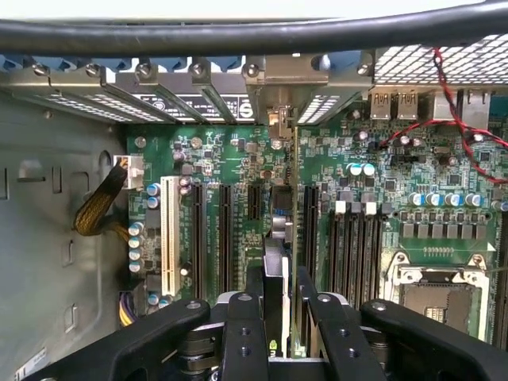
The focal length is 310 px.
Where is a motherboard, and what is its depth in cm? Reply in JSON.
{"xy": [395, 222], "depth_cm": 22.7}
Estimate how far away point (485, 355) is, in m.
0.08
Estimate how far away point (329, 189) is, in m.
0.23
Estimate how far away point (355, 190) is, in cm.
22.7
